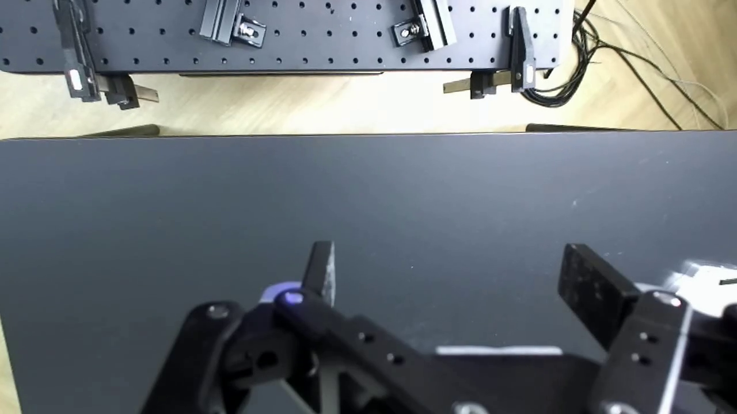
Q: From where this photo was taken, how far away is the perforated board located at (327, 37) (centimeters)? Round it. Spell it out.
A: Forty-nine centimetres
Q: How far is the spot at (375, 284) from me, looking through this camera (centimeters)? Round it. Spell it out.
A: Sixty-eight centimetres
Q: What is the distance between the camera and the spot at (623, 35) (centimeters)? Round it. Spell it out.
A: One hundred fifty-three centimetres
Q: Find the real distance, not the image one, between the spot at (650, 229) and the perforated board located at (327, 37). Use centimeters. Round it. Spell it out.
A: Sixty-eight centimetres
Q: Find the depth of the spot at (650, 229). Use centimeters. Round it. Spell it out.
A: Seventy-eight centimetres
